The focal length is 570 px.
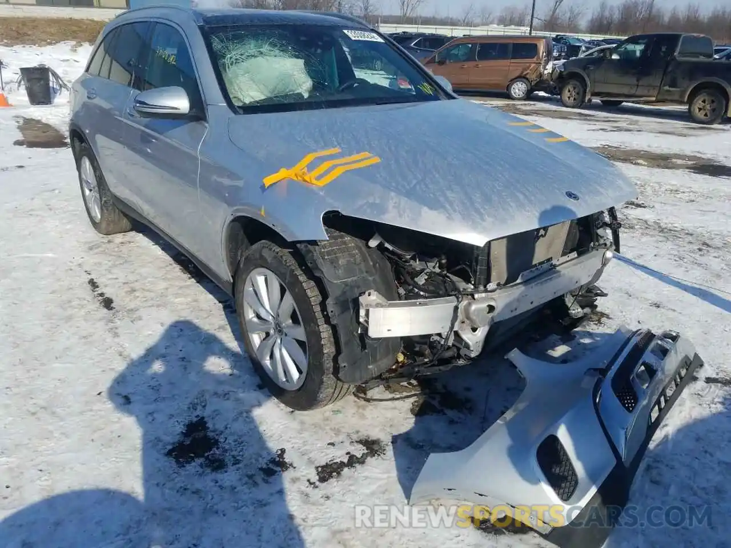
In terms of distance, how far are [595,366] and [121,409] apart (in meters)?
2.30

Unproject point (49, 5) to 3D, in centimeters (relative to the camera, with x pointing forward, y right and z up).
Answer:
(3191, -1758, 1492)

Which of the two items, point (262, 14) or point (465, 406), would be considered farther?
point (262, 14)

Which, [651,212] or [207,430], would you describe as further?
[651,212]

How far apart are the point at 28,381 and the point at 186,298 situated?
119 centimetres

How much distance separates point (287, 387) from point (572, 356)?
170 cm

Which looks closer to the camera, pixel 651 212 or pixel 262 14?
pixel 262 14

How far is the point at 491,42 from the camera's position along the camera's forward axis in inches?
658

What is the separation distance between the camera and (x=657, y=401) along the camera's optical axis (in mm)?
2494

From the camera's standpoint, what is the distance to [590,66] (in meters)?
14.5

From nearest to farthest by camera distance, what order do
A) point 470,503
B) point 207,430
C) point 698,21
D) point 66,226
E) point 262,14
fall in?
1. point 470,503
2. point 207,430
3. point 262,14
4. point 66,226
5. point 698,21

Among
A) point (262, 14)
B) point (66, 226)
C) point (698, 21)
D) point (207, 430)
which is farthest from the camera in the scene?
point (698, 21)

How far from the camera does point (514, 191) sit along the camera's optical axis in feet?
8.02

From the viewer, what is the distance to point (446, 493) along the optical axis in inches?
87.6

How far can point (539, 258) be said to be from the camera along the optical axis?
2.74 metres

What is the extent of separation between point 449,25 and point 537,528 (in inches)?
3196

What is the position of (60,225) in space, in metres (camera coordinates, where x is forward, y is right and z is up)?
(5.45, -2.90, 0.46)

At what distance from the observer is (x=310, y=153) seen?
2.62 m

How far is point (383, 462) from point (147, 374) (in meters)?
1.45

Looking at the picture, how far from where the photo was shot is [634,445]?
7.39 ft

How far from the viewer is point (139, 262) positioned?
470 cm

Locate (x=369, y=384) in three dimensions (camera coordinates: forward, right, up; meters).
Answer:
(2.74, 0.02, -0.53)

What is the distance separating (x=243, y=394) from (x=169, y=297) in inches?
55.2
